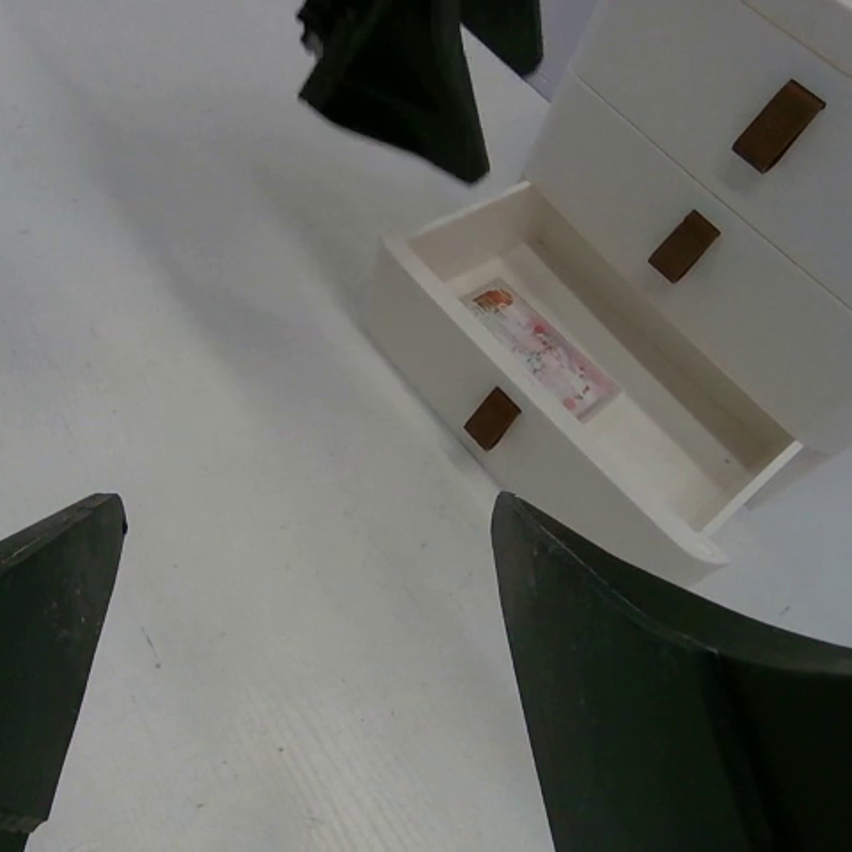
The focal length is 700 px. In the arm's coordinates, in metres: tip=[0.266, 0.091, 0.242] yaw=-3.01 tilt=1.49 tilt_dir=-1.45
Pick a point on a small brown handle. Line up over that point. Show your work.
Small brown handle: at (496, 416)
Spot straight below the gripper: (238, 729)
Offset right in the picture ≈ 0.127 m
Offset up in the picture ≈ 0.162 m
Picture right, in the arm's axes = (cos(yaw), sin(yaw)) = (cos(-3.01), sin(-3.01)) = (-0.991, -0.131)
Picture up, in the arm's axes = (-sin(yaw), cos(yaw)) = (0.131, -0.991)
Move = offset right × picture right + offset up × picture up = 0.127 × (-0.991, -0.131) + 0.162 × (0.131, -0.991) = (-0.105, -0.177) m
Target = tip + move = (0.266, 0.091) + (-0.105, -0.177) = (0.161, -0.086) m
Distance to move = √((-0.105)² + (-0.177)²) = 0.206 m
Lined up before the move (within 0.02 m)? 0.206 ≥ 0.02, so no
